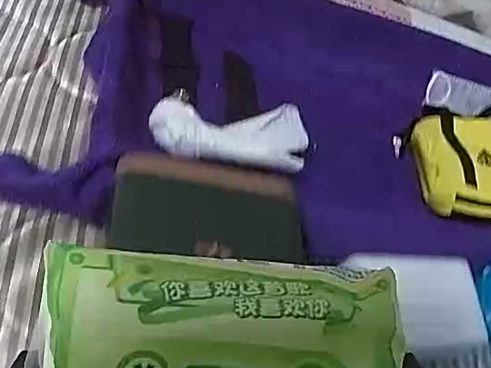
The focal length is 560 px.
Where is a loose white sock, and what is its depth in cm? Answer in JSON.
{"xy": [235, 130], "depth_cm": 30.5}
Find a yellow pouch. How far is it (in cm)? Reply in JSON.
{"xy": [481, 157], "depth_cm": 34.3}
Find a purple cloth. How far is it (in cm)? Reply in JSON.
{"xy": [316, 66], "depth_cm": 39.6}
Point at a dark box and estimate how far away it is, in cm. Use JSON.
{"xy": [203, 212], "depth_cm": 21.8}
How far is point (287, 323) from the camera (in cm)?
10.3
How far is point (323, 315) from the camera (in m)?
0.104
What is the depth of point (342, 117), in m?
0.371
